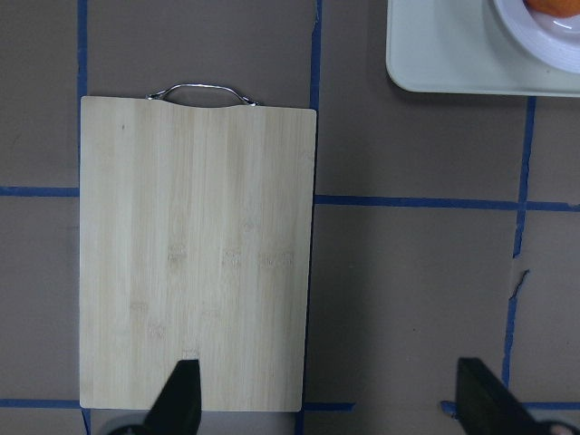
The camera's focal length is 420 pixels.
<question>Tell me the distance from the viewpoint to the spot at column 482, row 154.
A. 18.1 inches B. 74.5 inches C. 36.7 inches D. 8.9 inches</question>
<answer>A</answer>
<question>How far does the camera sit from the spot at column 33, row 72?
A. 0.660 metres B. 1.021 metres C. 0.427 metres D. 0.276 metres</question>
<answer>C</answer>
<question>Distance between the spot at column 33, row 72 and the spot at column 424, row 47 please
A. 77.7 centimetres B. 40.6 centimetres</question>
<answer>B</answer>
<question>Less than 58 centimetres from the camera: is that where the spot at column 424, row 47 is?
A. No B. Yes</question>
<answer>B</answer>
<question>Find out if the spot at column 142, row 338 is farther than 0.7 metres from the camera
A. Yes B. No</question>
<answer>B</answer>
